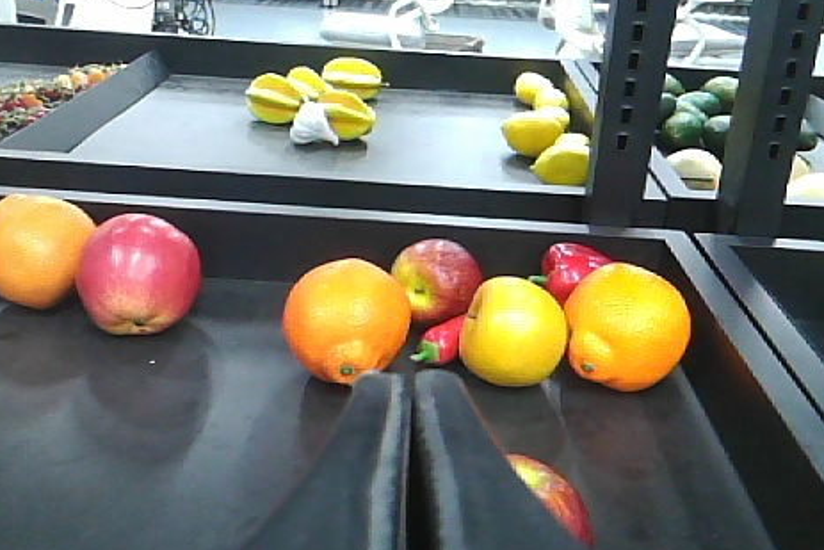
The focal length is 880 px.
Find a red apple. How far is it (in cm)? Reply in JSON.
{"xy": [139, 267], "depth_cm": 68.5}
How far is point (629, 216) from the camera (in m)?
0.834
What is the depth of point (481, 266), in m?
0.816
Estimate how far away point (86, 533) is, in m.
0.508
